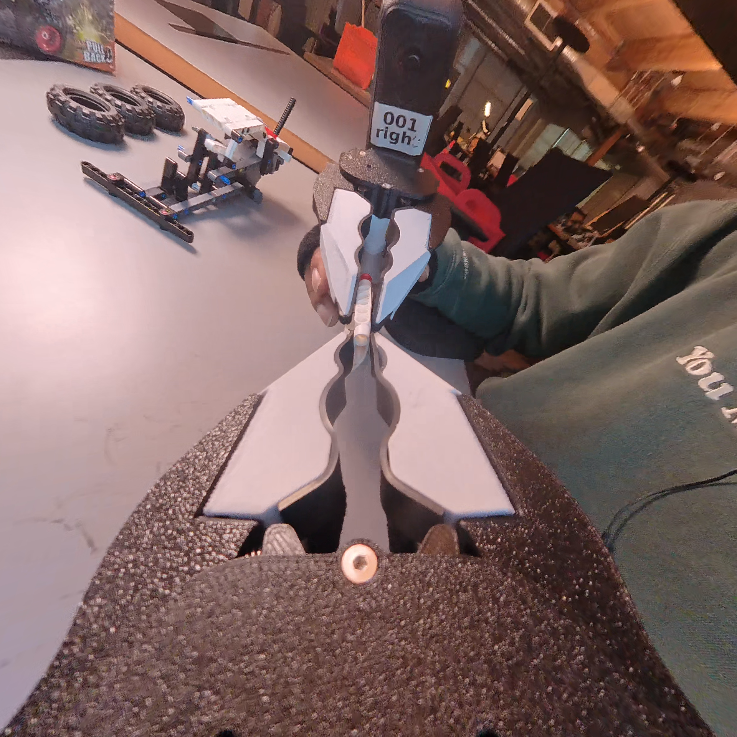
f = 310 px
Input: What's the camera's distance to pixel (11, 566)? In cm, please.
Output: 11.8 cm
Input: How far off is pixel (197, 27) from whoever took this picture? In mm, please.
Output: 678 mm
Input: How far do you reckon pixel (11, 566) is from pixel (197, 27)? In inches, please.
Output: 40.3 in
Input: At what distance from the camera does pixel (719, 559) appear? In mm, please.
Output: 151 mm
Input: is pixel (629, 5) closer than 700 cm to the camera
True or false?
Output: True
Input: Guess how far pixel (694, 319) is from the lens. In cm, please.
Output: 23.1 cm
